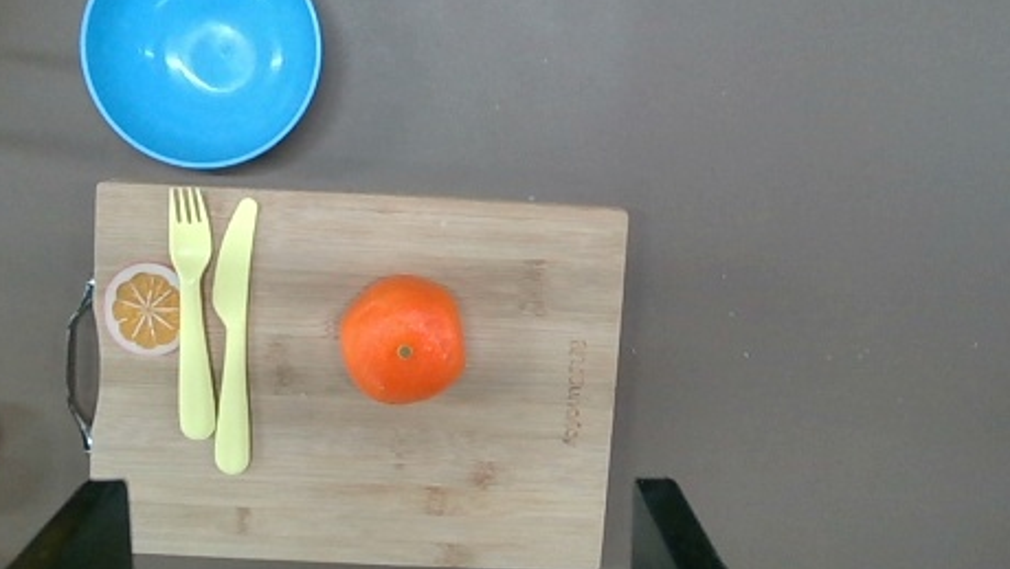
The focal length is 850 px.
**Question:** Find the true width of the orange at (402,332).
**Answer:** roughly 6.7 centimeters

